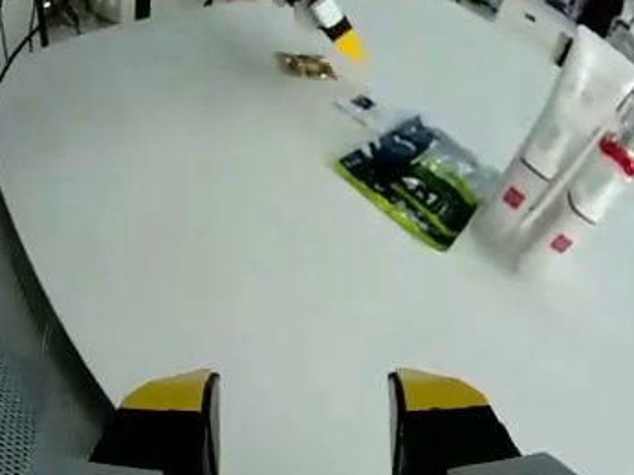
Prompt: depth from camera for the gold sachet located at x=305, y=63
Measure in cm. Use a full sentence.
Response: The gold sachet located at x=305, y=63 is at a depth of 42.2 cm.

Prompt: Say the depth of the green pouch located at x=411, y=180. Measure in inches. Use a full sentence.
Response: From where the picture was taken, the green pouch located at x=411, y=180 is about 12.9 in away.

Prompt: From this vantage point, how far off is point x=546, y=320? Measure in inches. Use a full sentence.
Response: Point x=546, y=320 appears at a camera distance of 10.7 in.

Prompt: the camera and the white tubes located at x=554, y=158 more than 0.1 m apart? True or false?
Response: true

